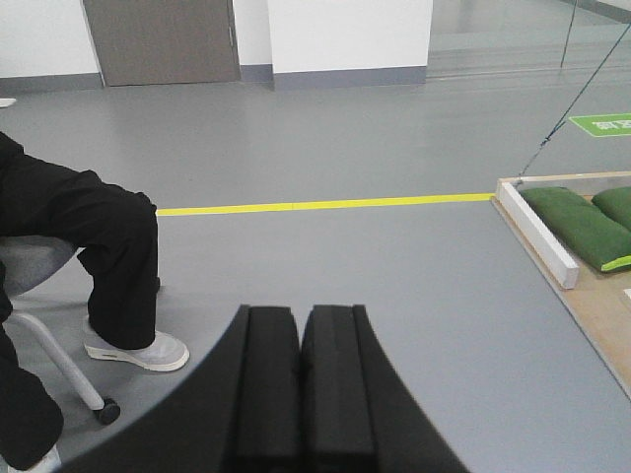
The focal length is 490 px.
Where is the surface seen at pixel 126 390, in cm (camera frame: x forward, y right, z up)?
(120.7, -43.7, -42.9)

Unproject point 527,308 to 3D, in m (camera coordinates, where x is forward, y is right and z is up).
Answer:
(1.377, 0.625, -0.260)

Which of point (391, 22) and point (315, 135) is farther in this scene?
point (391, 22)

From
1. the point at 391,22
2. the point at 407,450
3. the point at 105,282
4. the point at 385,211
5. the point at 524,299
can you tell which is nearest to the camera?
the point at 407,450

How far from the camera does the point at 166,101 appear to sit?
303.5 cm

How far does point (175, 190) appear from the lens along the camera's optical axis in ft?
6.78

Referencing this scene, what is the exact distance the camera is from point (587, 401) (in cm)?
111.9

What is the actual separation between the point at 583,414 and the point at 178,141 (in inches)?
81.34

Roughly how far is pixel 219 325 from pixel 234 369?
52.44 inches

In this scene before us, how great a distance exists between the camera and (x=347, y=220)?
1803 mm

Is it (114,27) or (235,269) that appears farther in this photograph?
(114,27)

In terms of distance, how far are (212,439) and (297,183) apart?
6.544ft

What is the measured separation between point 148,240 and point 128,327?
0.27m

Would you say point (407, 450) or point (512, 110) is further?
point (512, 110)

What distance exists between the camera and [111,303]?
42.80 inches

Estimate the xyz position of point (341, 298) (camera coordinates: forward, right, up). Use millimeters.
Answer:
(1452, 110, -244)

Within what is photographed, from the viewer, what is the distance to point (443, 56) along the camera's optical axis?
10.345 feet

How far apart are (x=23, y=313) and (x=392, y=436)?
1064mm

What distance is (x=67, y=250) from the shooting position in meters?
1.02

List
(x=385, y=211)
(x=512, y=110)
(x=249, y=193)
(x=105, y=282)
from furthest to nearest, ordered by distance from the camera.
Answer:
(x=512, y=110), (x=249, y=193), (x=385, y=211), (x=105, y=282)

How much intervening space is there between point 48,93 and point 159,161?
1.53m

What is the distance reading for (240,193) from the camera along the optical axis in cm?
201.4

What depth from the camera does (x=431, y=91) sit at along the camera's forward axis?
9.683 ft
